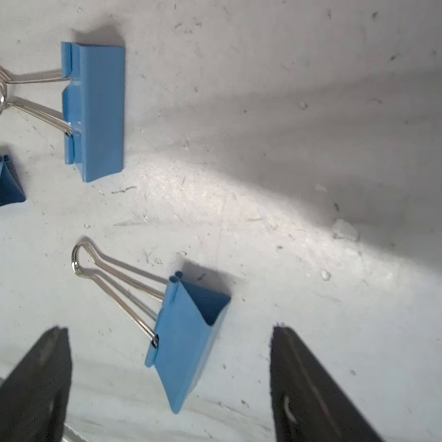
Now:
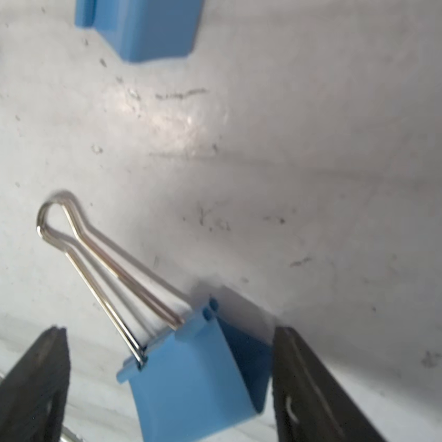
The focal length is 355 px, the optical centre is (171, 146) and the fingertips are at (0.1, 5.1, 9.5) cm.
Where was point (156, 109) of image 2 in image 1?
[113, 199]
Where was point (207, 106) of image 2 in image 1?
[136, 194]
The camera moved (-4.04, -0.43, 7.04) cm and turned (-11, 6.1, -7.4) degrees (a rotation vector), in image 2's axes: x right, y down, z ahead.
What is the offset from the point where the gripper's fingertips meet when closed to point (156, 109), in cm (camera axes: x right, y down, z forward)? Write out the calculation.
In image 1: (113, 199)
Lens distortion: small
With the camera's turn undone = (113, 199) rotated by (11, -6.1, 7.4) degrees = (72, 121)
Disparity in x = 72 - 156 = -84 px
Pixels from centre = 72 - 171 = -99 px
Depth = (focal length × move right - pixels from centre × move ahead) / disparity = (355 × (-4.04) - (-99) × 7.04) / (-84) = (-1434.2 - (-696.96)) / (-84) = -737.24 / (-84) = 8.8 cm
Right of the camera = (x - centre x) × depth / focal length = (156 - 171) × 8.8 / 355 = -0.4 cm
Down from the camera = (y - centre y) × depth / focal length = (109 - 146) × 8.8 / 355 = -0.9 cm
From the fingertips = (right, down, depth) - fingertips = (-0.4, -0.9, 8.8) - (0.1, 5.1, 9.5) = (-0.5, -6.0, -0.7) cm
Is that point where the fingertips would close? no
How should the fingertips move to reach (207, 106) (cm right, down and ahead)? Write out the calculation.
In image 1: (136, 194)
Lens distortion: small
With the camera's turn undone = (136, 194) rotated by (11, -6.1, 7.4) degrees = (96, 118)
Disparity in x = 96 - 207 = -111 px
Pixels from centre = 96 - 171 = -75 px
Depth = (focal length × move right - pixels from centre × move ahead) / disparity = (355 × (-4.04) - (-75) × 7.04) / (-111) = (-1434.2 - (-528)) / (-111) = -906.2 / (-111) = 8.2 cm
Right of the camera = (x - centre x) × depth / focal length = (207 - 171) × 8.2 / 355 = 0.8 cm
Down from the camera = (y - centre y) × depth / focal length = (106 - 146) × 8.2 / 355 = -0.9 cm
From the fingertips = (right, down, depth) - fingertips = (0.8, -0.9, 8.2) - (0.1, 5.1, 9.5) = (0.7, -6.0, -1.3) cm
Is that point where the fingertips would close? no
